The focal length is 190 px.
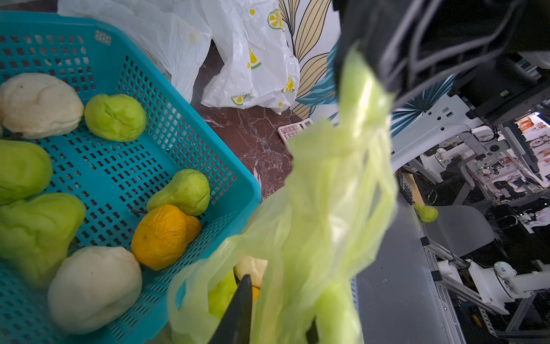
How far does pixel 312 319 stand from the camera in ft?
0.210

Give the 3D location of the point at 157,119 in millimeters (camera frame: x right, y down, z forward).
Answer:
(-198, -81, 325)

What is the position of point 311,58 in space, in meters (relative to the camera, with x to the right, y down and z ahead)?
(0.118, -0.338, 0.617)

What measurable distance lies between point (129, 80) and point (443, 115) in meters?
0.538

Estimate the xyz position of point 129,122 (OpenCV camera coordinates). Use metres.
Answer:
(-0.217, -0.068, 0.287)

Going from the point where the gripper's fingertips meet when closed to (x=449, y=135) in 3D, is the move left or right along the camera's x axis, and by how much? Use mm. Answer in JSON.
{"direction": "right", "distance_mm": 309}

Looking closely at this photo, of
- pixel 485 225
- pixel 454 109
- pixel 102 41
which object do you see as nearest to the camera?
pixel 102 41

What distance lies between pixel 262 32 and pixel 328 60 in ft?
0.813

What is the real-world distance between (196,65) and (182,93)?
57 mm

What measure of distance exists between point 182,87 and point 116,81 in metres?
0.102

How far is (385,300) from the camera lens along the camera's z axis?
48.2 cm

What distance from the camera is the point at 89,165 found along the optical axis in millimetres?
278

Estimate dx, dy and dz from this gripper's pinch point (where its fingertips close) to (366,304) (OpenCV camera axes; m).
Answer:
(0.212, 0.236, 0.349)

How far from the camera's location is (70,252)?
228 millimetres

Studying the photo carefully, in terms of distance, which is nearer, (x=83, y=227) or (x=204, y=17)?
(x=83, y=227)

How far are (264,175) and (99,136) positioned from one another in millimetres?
305

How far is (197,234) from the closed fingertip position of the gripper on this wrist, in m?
0.238

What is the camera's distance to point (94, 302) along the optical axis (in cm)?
17.4

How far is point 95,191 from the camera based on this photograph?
0.882 ft

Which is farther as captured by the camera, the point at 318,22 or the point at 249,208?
the point at 318,22

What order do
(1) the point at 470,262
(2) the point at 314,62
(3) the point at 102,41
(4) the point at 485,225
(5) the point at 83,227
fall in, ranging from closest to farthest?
(5) the point at 83,227 < (3) the point at 102,41 < (2) the point at 314,62 < (1) the point at 470,262 < (4) the point at 485,225

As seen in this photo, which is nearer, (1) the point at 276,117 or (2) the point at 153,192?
(2) the point at 153,192

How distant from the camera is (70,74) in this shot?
0.287m

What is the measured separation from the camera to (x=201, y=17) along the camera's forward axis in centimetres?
36.2

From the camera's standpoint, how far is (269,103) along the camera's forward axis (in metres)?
0.537

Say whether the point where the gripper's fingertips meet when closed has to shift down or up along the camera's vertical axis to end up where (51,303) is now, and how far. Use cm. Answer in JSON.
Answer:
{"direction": "down", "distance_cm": 5.9}

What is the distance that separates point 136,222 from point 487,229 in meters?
1.862
